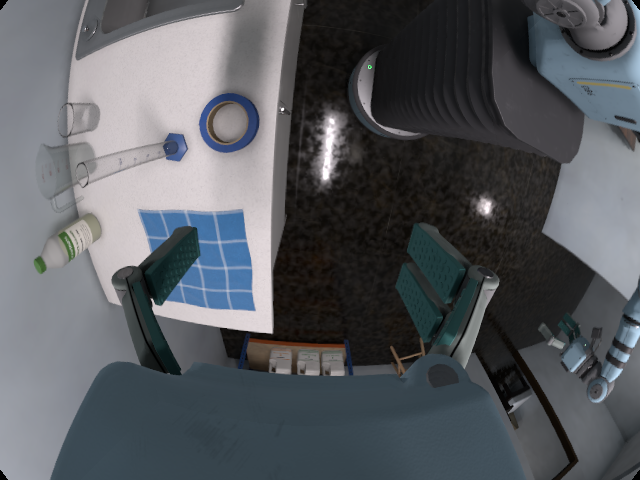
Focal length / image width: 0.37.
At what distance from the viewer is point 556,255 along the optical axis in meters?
1.71

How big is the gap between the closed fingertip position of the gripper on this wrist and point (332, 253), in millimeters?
1447

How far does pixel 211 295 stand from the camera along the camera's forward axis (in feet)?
1.86

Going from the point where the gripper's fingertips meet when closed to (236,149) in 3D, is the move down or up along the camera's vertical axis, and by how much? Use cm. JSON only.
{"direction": "up", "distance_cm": 16.9}

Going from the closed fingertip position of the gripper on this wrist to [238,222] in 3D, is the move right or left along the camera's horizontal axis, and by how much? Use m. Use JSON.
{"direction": "left", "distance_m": 0.162}

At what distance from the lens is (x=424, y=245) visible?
11.2cm

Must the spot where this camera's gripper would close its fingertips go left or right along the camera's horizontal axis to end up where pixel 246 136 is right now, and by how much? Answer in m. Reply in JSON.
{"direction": "left", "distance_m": 0.121}

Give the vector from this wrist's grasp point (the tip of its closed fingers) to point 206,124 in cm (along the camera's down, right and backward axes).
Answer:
(-21.6, -19.8, -23.4)

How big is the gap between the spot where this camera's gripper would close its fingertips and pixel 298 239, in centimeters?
139.3

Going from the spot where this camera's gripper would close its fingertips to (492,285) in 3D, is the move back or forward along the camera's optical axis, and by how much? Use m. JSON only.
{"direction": "back", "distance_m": 0.057}

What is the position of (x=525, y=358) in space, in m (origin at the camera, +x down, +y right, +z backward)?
(1.809, 3.137, -2.326)

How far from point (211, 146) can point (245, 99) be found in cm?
10.7

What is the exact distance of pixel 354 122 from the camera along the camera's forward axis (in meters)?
1.20

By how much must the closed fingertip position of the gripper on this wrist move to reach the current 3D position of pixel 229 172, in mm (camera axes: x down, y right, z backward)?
(-138, -169, -303)

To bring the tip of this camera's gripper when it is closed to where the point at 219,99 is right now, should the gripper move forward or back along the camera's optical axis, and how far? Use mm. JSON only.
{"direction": "forward", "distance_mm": 216}

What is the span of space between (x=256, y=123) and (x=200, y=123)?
11.0 centimetres

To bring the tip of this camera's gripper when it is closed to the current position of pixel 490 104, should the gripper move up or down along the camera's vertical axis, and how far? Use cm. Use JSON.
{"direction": "up", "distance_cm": 22.0}

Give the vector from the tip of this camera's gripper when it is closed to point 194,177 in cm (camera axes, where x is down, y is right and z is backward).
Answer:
(-13.4, -24.9, -30.2)

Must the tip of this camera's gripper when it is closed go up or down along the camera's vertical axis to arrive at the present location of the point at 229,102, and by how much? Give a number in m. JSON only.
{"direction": "up", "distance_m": 0.249}

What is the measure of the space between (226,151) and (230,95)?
0.344ft
